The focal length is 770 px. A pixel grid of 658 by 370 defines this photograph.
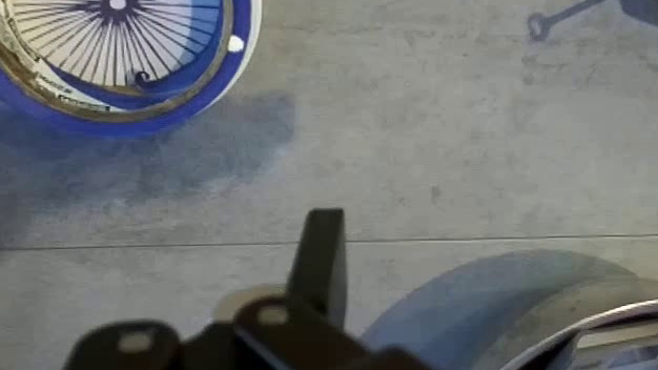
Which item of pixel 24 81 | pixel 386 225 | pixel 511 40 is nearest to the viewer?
pixel 24 81

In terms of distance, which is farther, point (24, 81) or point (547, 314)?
point (547, 314)

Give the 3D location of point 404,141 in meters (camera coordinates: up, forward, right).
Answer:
(0.020, 0.342, 0.034)

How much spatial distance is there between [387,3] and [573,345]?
15.9 cm

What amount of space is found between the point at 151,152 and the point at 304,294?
0.215 metres

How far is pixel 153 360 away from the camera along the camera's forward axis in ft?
0.351

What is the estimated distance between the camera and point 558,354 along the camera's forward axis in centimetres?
31.8

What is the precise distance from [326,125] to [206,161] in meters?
0.052

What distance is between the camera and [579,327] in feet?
1.020

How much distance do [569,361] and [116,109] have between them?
20.3cm

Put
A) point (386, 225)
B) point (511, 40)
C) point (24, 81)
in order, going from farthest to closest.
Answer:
1. point (386, 225)
2. point (511, 40)
3. point (24, 81)

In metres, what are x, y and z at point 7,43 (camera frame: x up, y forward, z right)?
(0.050, 0.280, -0.111)

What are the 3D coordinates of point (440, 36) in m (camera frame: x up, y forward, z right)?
(0.063, 0.322, 0.048)

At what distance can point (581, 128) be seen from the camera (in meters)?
0.353

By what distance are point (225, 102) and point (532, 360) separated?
17.0 cm

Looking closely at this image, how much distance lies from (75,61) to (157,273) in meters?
0.105

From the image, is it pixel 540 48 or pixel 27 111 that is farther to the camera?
pixel 540 48

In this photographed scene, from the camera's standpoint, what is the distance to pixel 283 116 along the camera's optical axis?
12.91 inches

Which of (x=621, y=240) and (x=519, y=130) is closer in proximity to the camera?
(x=519, y=130)

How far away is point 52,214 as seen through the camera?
0.334m

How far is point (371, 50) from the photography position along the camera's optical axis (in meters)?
0.321

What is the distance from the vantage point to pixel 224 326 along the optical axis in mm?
120

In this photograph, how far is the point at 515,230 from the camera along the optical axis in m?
0.374
